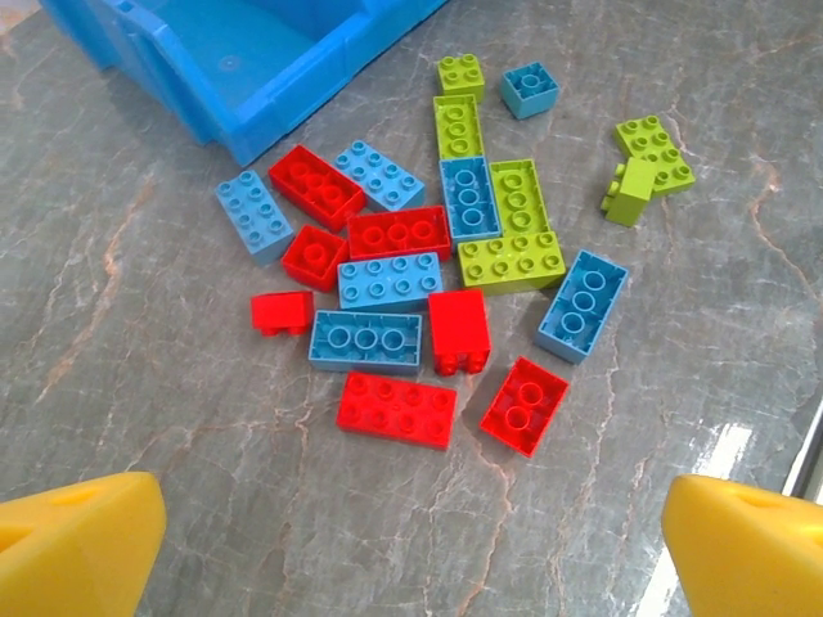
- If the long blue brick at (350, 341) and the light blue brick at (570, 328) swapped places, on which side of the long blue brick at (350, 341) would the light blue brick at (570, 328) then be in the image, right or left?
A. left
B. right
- A. left
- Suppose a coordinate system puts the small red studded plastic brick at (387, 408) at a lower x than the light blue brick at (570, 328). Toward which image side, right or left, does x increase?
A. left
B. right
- B. right
